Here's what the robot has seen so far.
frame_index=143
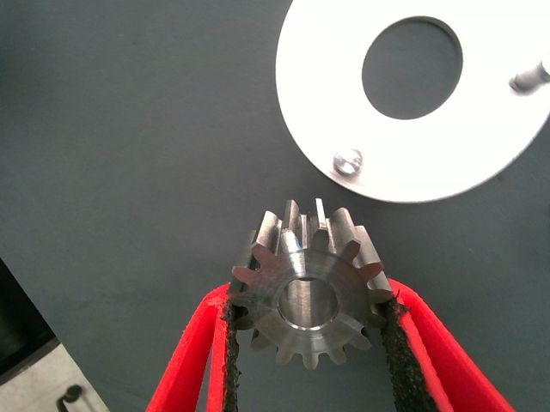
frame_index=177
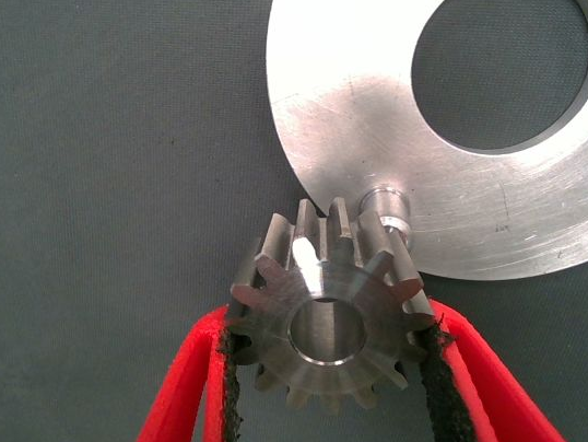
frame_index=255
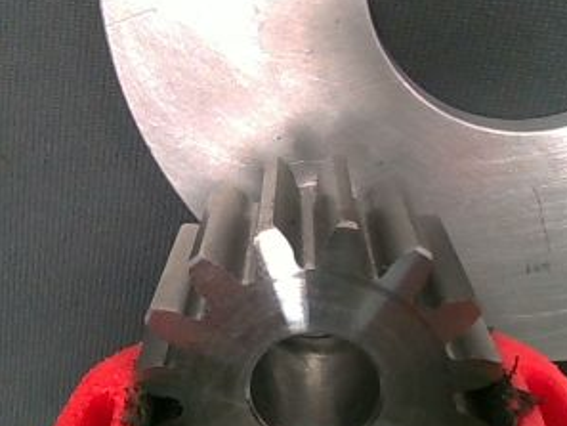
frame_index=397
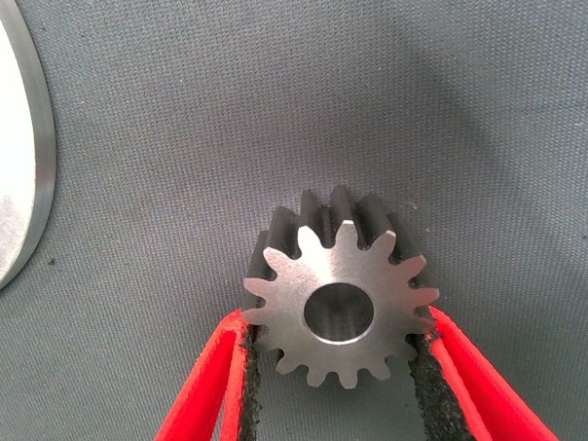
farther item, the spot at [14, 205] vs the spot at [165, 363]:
spot at [165, 363]
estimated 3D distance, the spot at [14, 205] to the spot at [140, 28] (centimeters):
5.2
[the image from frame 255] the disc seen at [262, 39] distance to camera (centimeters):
11.6
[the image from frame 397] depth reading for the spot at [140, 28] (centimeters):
8.1
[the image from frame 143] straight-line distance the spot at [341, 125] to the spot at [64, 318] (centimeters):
24.4
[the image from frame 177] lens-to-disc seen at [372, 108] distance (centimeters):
12.6
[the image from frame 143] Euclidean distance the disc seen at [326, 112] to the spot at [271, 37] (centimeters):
5.1
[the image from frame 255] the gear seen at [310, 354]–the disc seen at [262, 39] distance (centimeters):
5.2
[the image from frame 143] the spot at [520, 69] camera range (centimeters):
15.6
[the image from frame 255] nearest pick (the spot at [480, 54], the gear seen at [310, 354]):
gear seen at [310, 354]
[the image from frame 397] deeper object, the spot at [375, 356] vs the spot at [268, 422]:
spot at [268, 422]
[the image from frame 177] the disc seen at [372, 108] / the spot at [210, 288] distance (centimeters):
9.2
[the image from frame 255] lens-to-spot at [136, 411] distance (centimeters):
8.0
